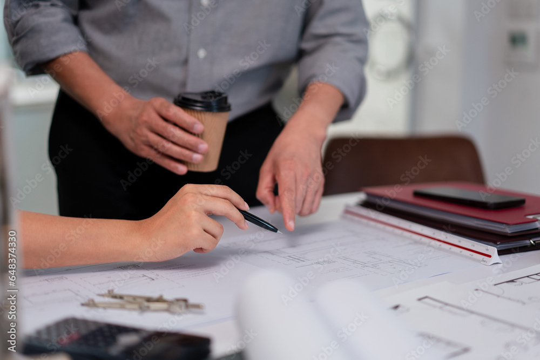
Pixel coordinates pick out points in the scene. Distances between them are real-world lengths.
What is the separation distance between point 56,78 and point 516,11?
2185 mm

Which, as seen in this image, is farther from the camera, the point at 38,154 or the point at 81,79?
the point at 38,154

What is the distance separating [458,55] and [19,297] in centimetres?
257

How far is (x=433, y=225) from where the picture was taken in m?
0.93

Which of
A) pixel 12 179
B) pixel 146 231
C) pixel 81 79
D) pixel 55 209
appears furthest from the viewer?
pixel 55 209

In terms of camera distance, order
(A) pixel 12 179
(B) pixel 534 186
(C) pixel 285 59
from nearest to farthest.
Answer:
(A) pixel 12 179 < (C) pixel 285 59 < (B) pixel 534 186

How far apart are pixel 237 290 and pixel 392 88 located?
96.6 inches

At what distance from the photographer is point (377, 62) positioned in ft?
9.55

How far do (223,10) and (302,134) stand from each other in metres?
0.34

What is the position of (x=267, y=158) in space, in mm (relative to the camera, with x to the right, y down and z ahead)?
(-6, -43, 999)

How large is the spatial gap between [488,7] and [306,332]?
2.56 m

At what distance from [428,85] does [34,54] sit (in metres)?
2.26

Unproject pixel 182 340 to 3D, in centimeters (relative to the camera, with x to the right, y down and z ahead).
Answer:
(-9, 16, 50)

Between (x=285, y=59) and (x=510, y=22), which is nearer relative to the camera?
(x=285, y=59)

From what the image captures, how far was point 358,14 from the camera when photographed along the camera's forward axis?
49.6 inches

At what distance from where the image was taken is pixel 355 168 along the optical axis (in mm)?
1667

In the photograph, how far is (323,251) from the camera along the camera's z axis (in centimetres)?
85

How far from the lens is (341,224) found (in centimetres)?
105

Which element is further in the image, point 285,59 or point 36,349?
point 285,59

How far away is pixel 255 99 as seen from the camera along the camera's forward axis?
119 centimetres

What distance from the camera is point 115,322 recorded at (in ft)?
1.77

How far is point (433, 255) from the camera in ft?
2.78

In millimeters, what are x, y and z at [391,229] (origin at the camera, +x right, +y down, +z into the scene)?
(238, 98, 987)
